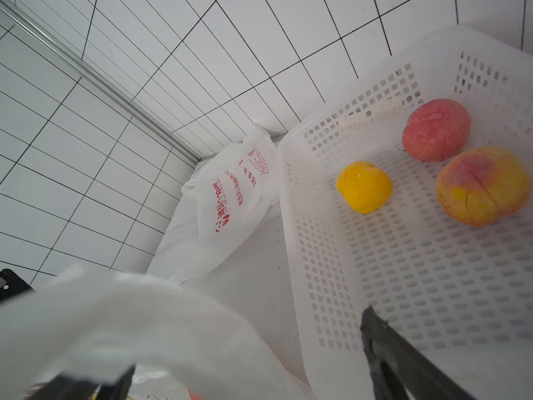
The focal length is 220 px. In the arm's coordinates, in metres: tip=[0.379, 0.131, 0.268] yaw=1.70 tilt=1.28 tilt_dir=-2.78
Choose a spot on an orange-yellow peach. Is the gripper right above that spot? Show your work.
Orange-yellow peach: pixel (483, 185)
Going straight down, the gripper lands at: (391, 382)
Error right in the picture ≈ 0.147 m
Error up in the picture ≈ 0.125 m
Picture right, in the arm's axes = (cos(yaw), sin(yaw)) = (cos(1.70), sin(1.70)) = (-0.129, 0.992)
Picture up, in the arm's axes = (-sin(yaw), cos(yaw)) = (-0.992, -0.129)
Move = error right × picture right + error up × picture up = 0.147 × (-0.129, 0.992) + 0.125 × (-0.992, -0.129) = (-0.143, 0.130) m
Target = tip + move = (0.379, 0.131) + (-0.143, 0.130) = (0.236, 0.261) m
Length of the move = √((-0.143)² + 0.130²) = 0.193 m
Lined up (within 0.02 m)? 0.193 ≥ 0.02, so no
